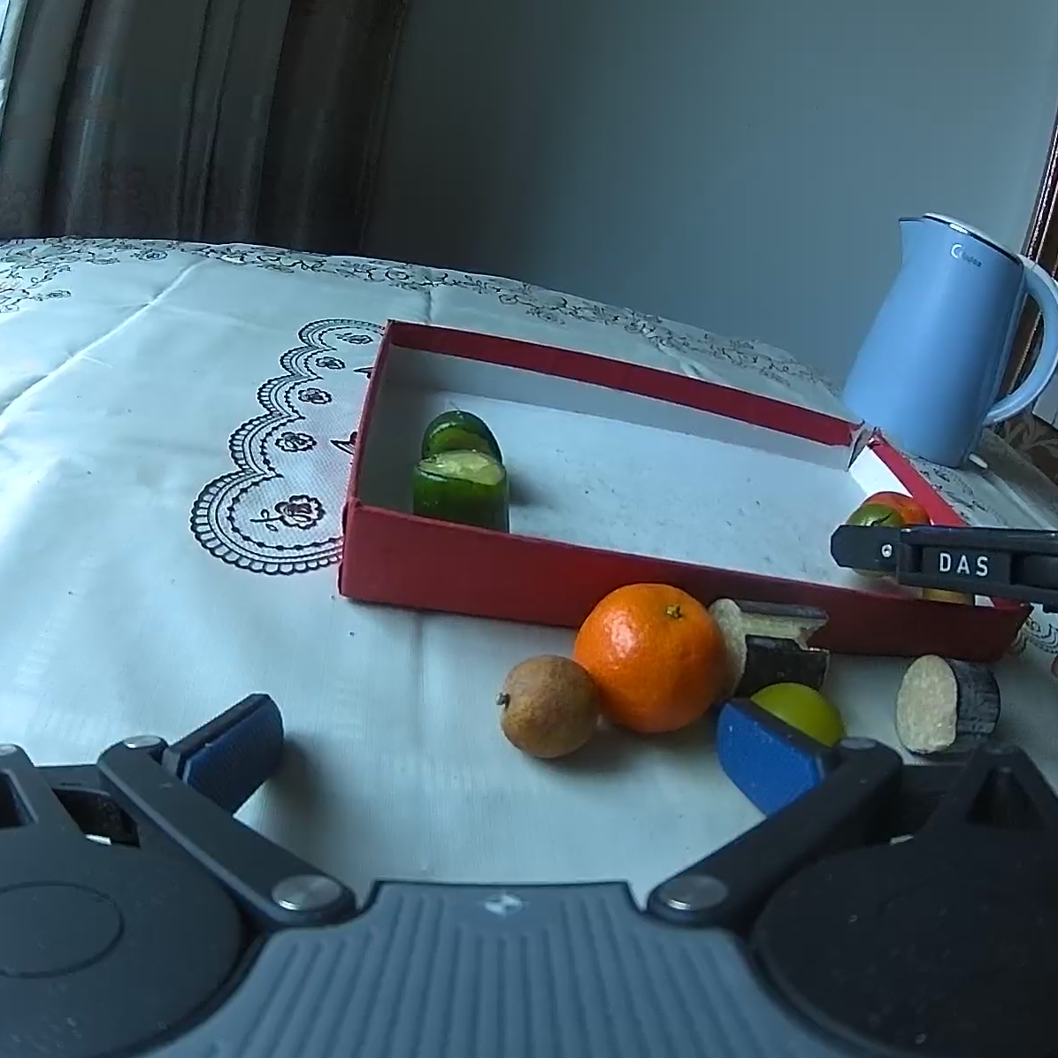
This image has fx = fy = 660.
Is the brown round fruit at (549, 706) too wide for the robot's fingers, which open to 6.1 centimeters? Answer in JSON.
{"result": false}
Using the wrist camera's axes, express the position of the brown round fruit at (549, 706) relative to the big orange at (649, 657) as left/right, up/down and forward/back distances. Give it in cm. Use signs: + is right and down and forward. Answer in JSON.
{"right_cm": -3, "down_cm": 1, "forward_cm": -1}
